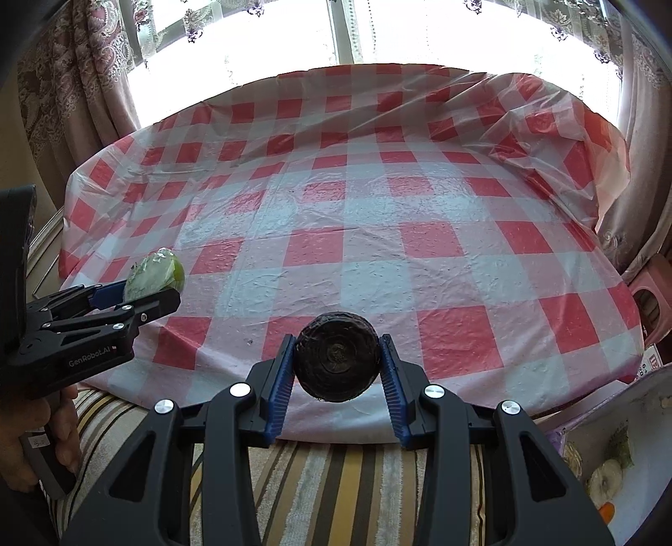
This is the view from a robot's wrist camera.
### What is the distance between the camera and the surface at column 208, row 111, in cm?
I'd estimate 47.9cm.

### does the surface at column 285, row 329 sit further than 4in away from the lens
yes

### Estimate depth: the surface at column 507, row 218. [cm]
It's about 24.8cm away.

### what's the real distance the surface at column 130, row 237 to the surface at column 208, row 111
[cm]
About 35.9cm, straight-line.

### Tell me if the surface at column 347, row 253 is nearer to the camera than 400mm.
yes

